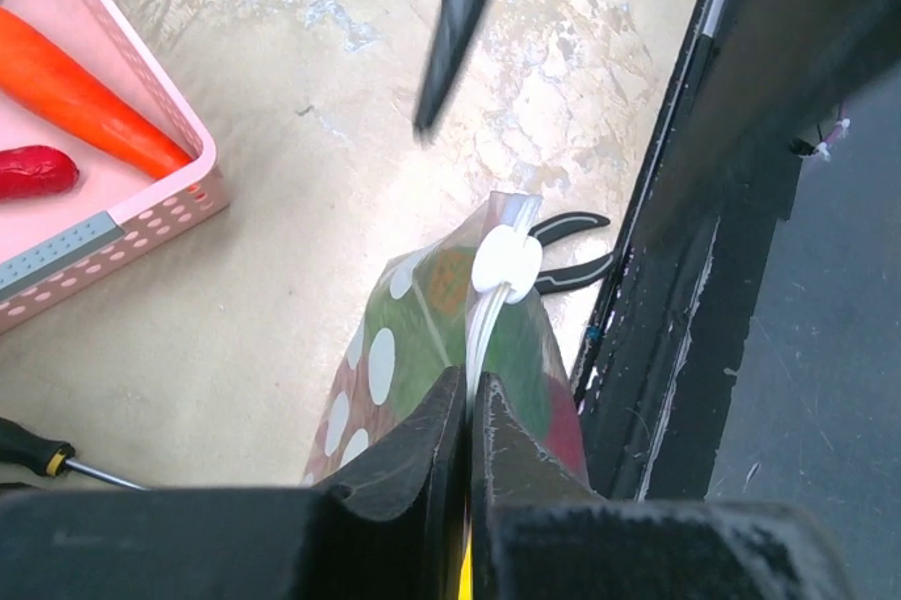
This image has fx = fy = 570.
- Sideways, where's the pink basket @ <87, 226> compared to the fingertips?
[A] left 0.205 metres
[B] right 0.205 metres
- A
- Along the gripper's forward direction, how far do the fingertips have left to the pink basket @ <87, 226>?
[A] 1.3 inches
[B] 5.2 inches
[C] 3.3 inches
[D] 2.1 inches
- B
